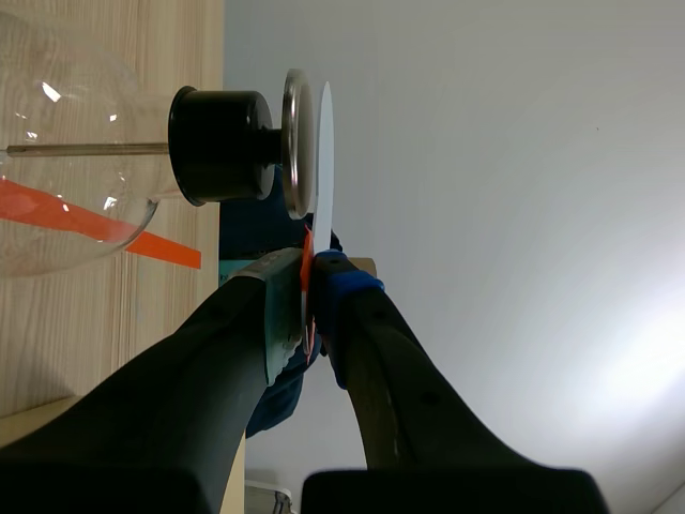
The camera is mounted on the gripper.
Along the viewing direction, how far away is the metal top plate at pixel x=292, y=145? Report lengths in millimeters. Digits only.
Answer:
125
Along the viewing direction, how far away is point x=636, y=250? Report lengths in millimeters. Digits only.
Answer:
1148
Along the viewing direction, how far away is point x=73, y=372? Report lengths in millimeters. Digits only.
Answer:
255
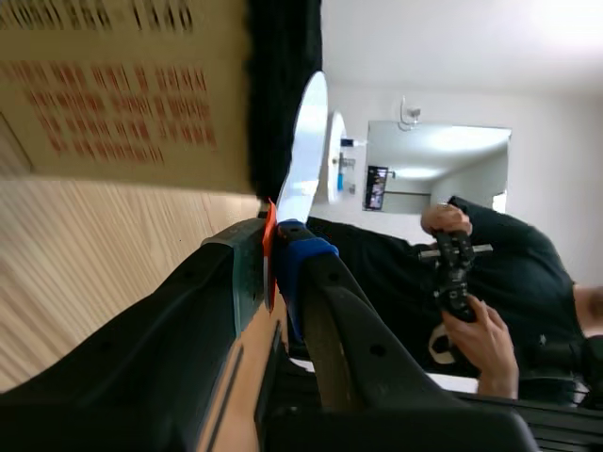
Along the viewing direction, how far away is the black fuzzy cloth at pixel x=281, y=76? Report lengths in millimeters. Digits only.
Answer:
107
Along the viewing direction, how far away is point x=221, y=251? Report lengths in millimeters. Digits only.
Answer:
96
Along the viewing direction, how far away is the tan cardboard box at pixel x=123, y=85? Report lengths in millimeters. Digits only.
Answer:
115
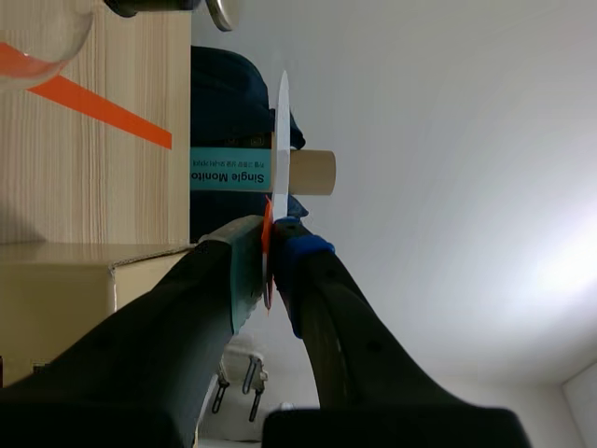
Along the viewing direction, how far away is point x=207, y=139? Report lengths in millimeters. Digits only.
Answer:
560
Along the viewing direction, how far away is point x=205, y=84? Report lengths in millimeters. Digits only.
Answer:
554
Along the viewing direction, how far away is point x=451, y=160? Report lengths in millimeters. Digits only.
Answer:
1126
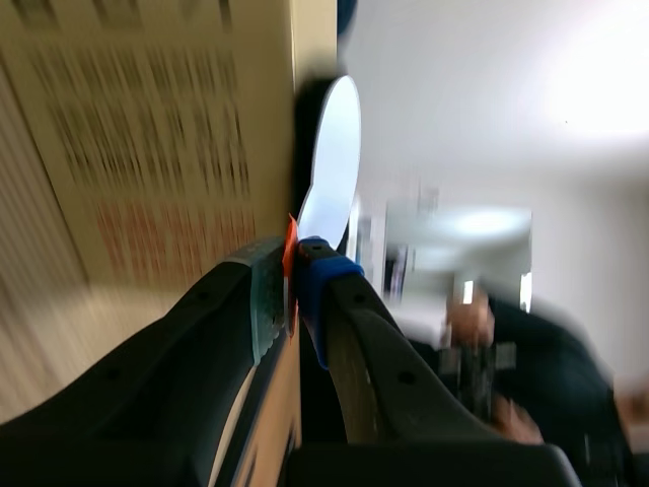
Along the viewing direction, how far away is the box at pixel x=152, y=131? Report lengths in millimeters. Digits only.
Answer:
134
Along the viewing direction, how far away is point x=167, y=107? Report lengths in millimeters. Digits only.
Answer:
128
Along the viewing direction, how far away is point x=536, y=163? Report lengths in millimeters. Digits only.
Answer:
2213
